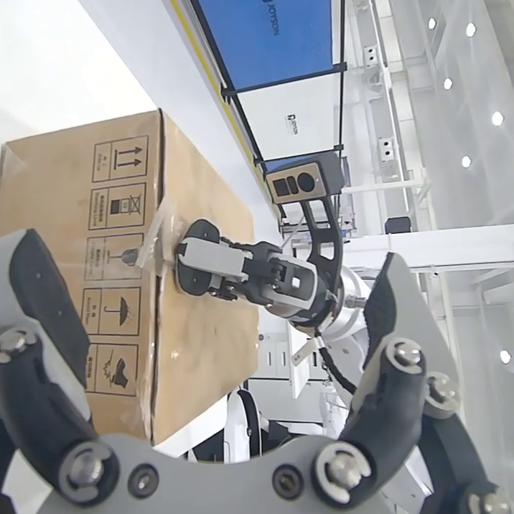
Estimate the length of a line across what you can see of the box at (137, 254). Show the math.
Actual span: about 27.7 cm
Edges: (69, 129), (216, 400)
Apparent span = sqrt((216 - 69)^2 + (400 - 129)^2) = 308 px
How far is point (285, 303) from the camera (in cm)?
26.6
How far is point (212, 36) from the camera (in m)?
2.728
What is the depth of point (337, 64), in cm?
295.3
